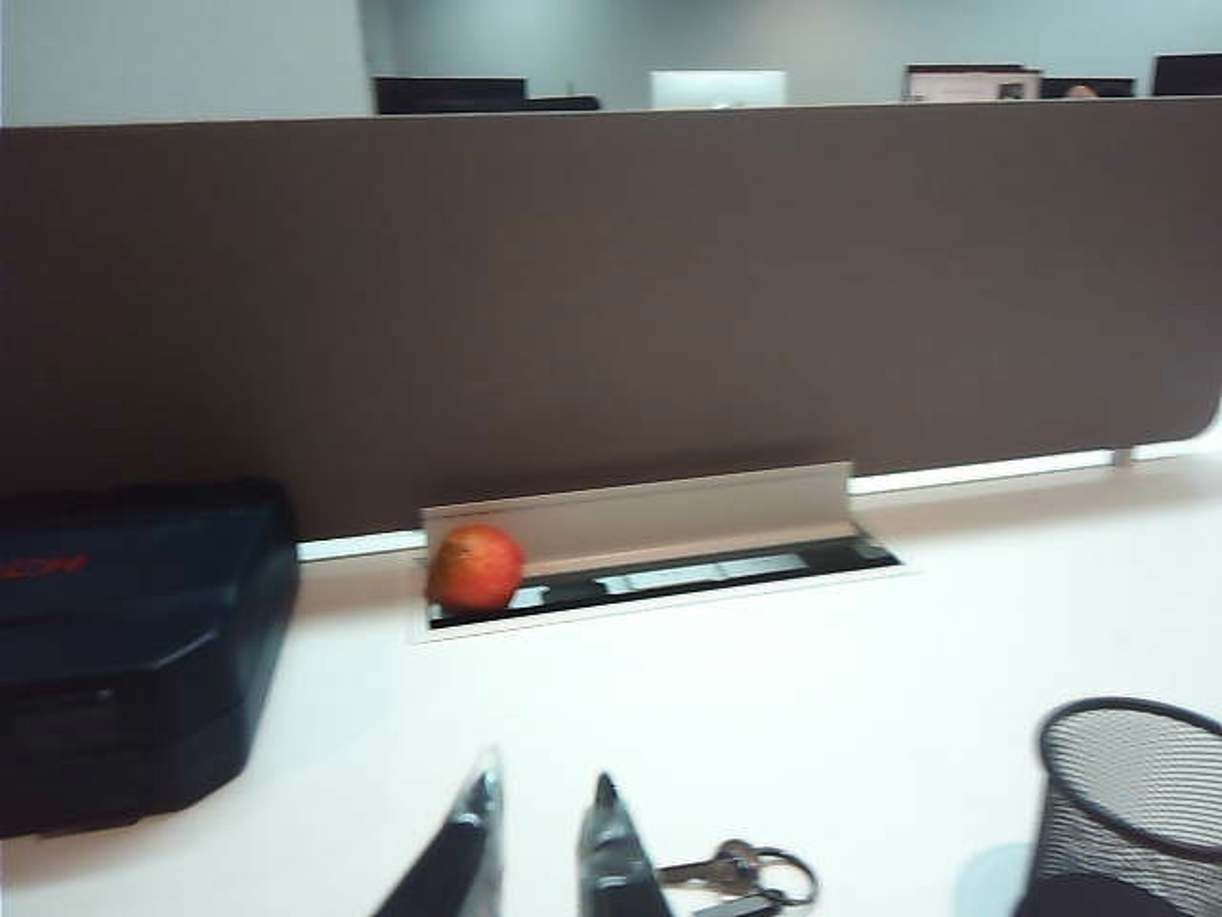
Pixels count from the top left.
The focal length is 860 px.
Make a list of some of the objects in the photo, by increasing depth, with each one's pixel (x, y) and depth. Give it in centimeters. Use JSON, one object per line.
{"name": "black mesh pen holder", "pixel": [1131, 826], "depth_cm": 30.4}
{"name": "metal key", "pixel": [734, 868], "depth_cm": 40.6}
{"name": "black tool case", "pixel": [142, 631], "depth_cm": 46.3}
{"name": "red apple", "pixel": [478, 566], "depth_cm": 63.9}
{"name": "brown desk divider", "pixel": [379, 319], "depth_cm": 66.4}

